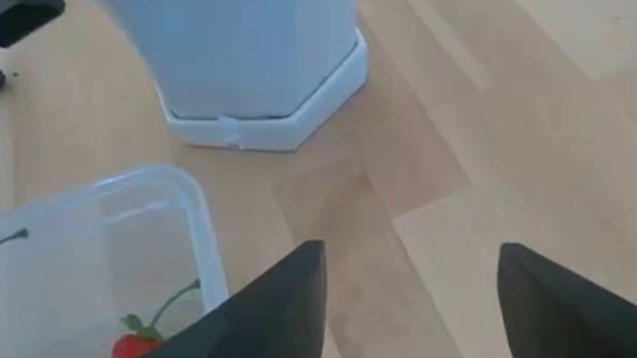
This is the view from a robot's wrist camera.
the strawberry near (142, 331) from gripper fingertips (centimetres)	18
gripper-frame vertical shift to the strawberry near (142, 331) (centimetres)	9 down
